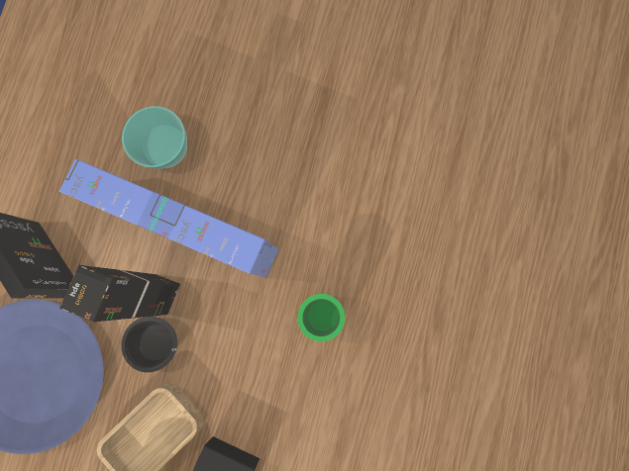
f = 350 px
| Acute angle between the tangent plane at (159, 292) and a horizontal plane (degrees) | 90 |
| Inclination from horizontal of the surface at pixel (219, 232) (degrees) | 0 |
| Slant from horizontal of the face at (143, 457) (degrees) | 0 |
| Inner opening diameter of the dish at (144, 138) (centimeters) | 7 |
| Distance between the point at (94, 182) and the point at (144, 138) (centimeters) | 10 |
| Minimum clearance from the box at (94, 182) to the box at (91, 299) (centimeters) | 4 |
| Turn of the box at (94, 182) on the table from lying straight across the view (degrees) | 24 |
